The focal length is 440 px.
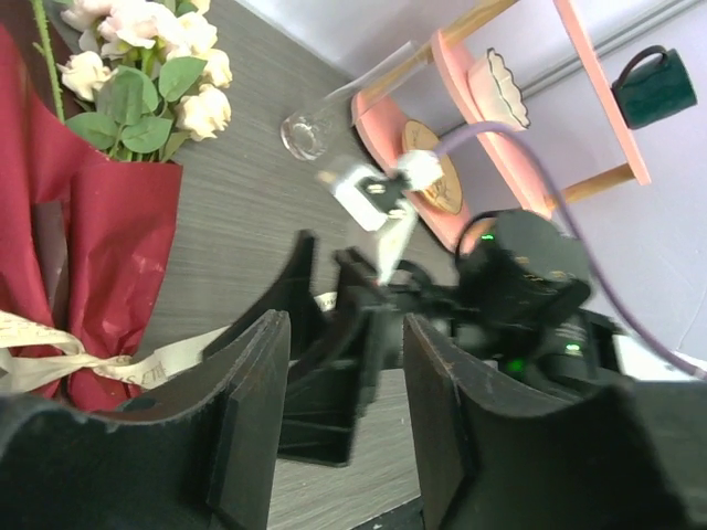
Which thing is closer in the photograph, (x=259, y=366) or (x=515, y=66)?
(x=259, y=366)

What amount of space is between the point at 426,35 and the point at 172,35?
1.728 ft

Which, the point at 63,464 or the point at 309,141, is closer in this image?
the point at 63,464

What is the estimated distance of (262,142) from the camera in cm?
56.1

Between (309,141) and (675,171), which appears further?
(675,171)

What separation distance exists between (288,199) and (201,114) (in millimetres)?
168

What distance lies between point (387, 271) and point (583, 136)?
2.659 feet

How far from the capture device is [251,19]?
2.091 feet

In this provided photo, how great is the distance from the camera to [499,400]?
7.4 cm

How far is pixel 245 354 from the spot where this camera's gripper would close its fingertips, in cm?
5.3

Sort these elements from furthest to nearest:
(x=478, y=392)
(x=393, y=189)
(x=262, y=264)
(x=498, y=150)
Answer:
(x=498, y=150), (x=262, y=264), (x=393, y=189), (x=478, y=392)

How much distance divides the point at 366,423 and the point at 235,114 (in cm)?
41.9

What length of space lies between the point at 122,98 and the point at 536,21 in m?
0.750

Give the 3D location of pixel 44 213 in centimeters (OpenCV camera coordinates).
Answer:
(-20.4, -3.5, 28.2)

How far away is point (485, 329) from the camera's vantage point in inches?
11.12

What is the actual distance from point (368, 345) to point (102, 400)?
0.607 ft

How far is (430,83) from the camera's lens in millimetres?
856

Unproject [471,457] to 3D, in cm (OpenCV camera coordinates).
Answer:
(1.9, 3.1, 6.9)

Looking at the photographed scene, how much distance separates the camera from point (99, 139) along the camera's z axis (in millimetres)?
363

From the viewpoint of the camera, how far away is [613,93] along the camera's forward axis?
64.1cm

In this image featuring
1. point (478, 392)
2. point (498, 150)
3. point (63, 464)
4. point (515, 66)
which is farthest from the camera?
point (515, 66)

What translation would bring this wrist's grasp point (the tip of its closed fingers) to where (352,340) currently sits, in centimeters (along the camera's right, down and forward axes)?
(0.3, 1.9, 7.4)

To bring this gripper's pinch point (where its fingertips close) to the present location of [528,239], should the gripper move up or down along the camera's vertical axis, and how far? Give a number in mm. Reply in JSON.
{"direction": "up", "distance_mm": 34}

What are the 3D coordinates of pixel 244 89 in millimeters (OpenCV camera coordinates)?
(-145, -235, 570)

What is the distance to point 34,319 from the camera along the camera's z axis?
0.857 feet

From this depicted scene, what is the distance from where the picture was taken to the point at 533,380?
27.9cm

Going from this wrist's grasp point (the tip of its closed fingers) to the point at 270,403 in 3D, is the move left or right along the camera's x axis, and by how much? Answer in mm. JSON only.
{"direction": "left", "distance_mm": 19}
